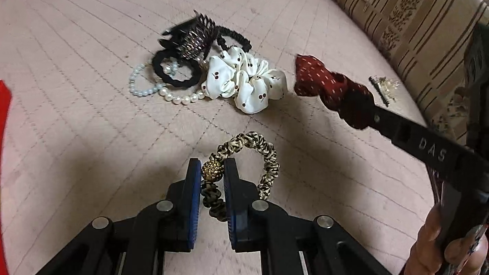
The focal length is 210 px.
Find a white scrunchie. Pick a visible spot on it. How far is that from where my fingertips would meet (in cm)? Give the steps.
Where the fingertips would meet: at (212, 165), depth ~ 13.1 cm
White scrunchie: at (241, 76), depth ~ 22.2 cm
Ahead = object depth - fingertip depth = 22.2 - 13.1 = 9.1 cm
Right of the fingertips ~ 3.1 cm
Down from the fingertips ~ -7.0 cm
Total distance = sqrt(ahead**2 + right**2 + down**2) = sqrt(9.1**2 + 3.1**2 + (-7.0)**2) = 11.9 cm
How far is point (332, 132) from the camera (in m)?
0.233
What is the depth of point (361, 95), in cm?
14.0
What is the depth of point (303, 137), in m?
0.224
